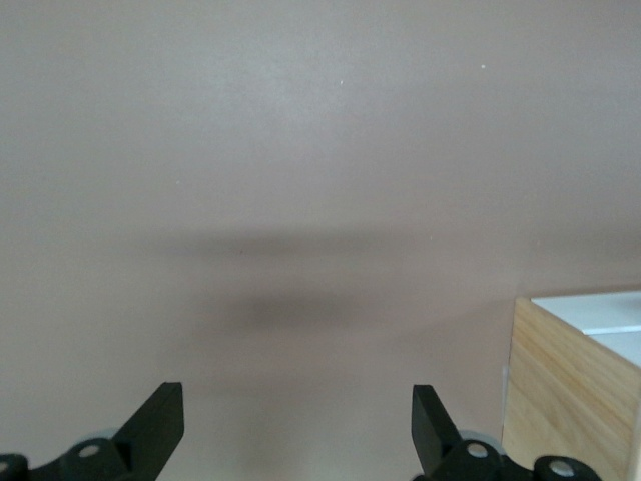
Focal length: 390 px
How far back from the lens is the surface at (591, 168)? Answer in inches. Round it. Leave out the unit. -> 19
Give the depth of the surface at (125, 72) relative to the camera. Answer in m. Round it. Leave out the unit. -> 0.42
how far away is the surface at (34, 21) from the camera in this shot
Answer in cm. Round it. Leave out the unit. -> 40
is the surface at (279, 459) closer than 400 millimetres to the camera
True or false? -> False.
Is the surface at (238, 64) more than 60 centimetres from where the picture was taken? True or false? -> False.
